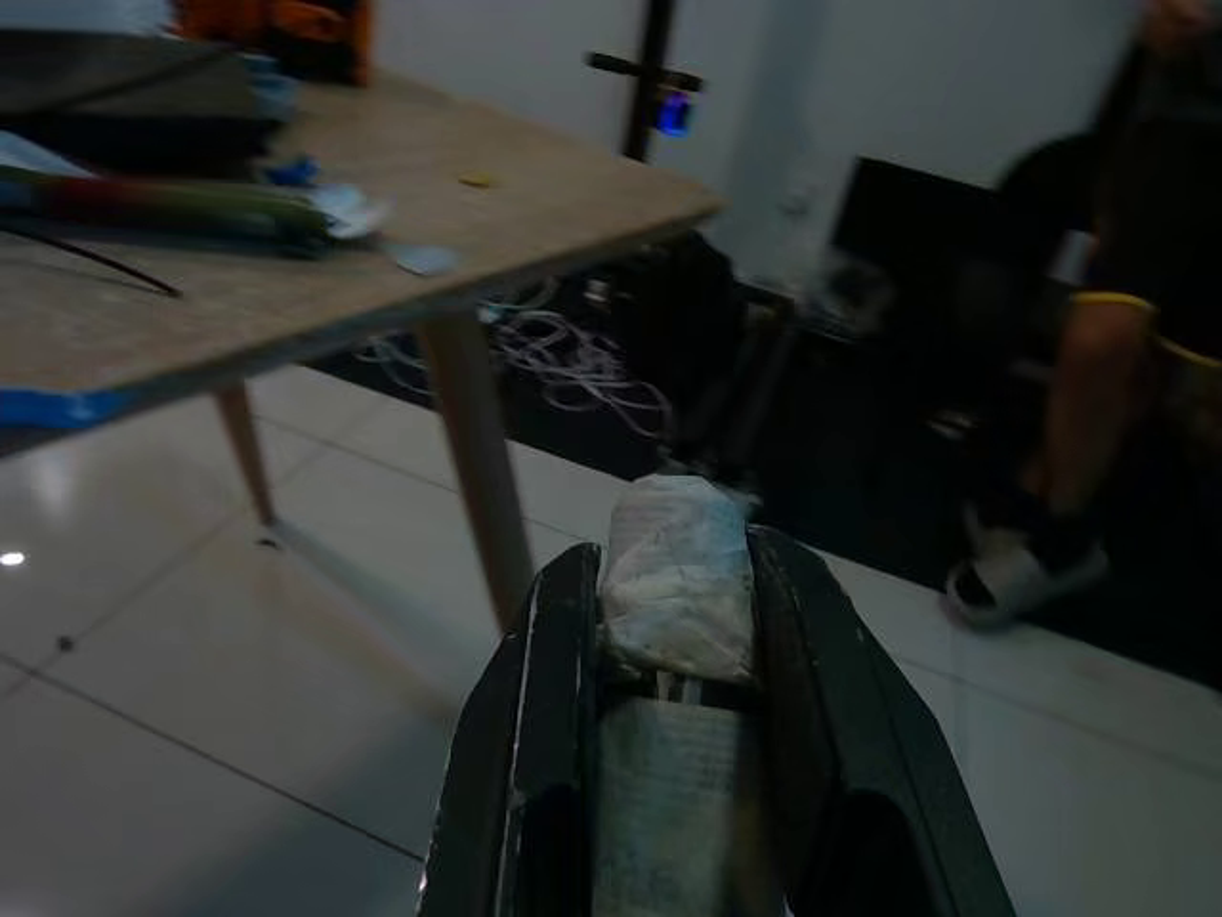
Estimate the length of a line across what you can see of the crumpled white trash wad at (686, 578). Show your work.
True span ≈ 1.9 cm
Opposite edges: (600, 578), (753, 578)
Apparent span = 753 - 600 = 153 px
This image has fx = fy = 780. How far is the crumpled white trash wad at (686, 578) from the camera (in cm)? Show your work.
Depth = focal length · true span / apparent span = 780 · 1.9 / 153 = 9.7 cm
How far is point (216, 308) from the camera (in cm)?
32.9
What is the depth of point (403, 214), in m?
0.45
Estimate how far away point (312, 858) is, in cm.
83.5
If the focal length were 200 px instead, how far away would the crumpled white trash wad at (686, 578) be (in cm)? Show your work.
Depth = focal length · true span / apparent span = 200 · 1.9 / 153 = 2.5 cm
